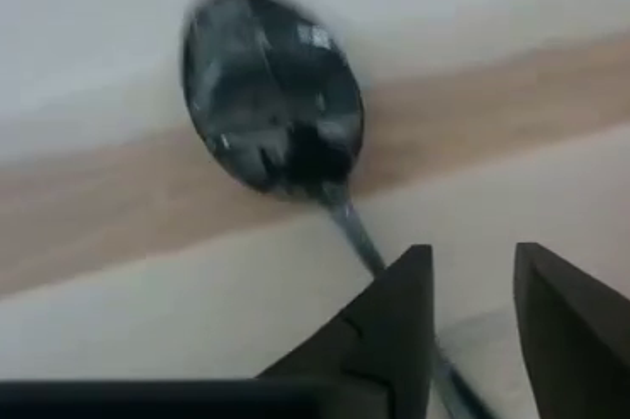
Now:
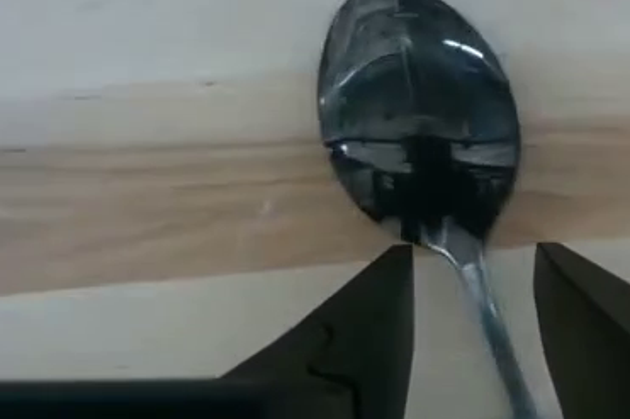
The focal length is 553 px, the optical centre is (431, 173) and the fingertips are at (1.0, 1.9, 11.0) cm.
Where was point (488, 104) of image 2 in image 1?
[335, 81]
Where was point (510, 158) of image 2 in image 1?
[357, 121]
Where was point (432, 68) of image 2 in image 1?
[288, 60]
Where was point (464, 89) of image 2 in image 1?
[316, 72]
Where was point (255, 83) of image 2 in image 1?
[127, 86]
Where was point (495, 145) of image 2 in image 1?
[345, 112]
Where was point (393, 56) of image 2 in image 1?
[253, 56]
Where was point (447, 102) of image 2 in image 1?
[304, 86]
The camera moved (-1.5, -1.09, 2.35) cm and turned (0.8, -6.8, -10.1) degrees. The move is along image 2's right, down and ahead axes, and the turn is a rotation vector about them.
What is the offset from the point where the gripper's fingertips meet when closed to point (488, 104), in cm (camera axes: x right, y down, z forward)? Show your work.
In image 1: (335, 81)
Lens distortion: small
Without the rotation = (335, 81) rotated by (-0.8, 6.8, 10.1) degrees = (418, 80)
Shift in x = 418 - 488 = -70 px
Pixels from centre = 418 - 431 = -13 px
Depth = (focal length * move right - pixels from centre * move ahead) / shift = (553 * (-1.5) - (-13) * 2.35) / (-70) = (-829.5 - (-30.55)) / (-70) = -798.95 / (-70) = 11.4 cm
Right of the camera = (x - centre x) * depth / focal length = (488 - 431) * 11.4 / 553 = 1.2 cm
Down from the camera = (y - centre y) * depth / focal length = (104 - 173) * 11.4 / 553 = -1.4 cm
Offset = (right, down, depth) - fingertips = (1.2, -1.4, 11.4) - (1.0, 1.9, 11.0) = (0.2, -3.3, 0.4) cm
Between the fingers? no
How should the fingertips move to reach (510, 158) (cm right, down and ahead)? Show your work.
In image 1: (357, 121)
Lens distortion: small
Without the rotation = (357, 121) rotated by (-0.8, 6.8, 10.1) degrees = (432, 123)
Shift in x = 432 - 510 = -78 px
Pixels from centre = 432 - 431 = 1 px
Depth = (focal length * move right - pixels from centre * move ahead) / shift = (553 * (-1.5) - 1 * 2.35) / (-78) = (-829.5 - 2.35) / (-78) = -831.85 / (-78) = 10.7 cm
Right of the camera = (x - centre x) * depth / focal length = (510 - 431) * 10.7 / 553 = 1.5 cm
Down from the camera = (y - centre y) * depth / focal length = (158 - 173) * 10.7 / 553 = -0.3 cm
Offset = (right, down, depth) - fingertips = (1.5, -0.3, 10.7) - (1.0, 1.9, 11.0) = (0.5, -2.2, -0.3) cm
Between the fingers? no
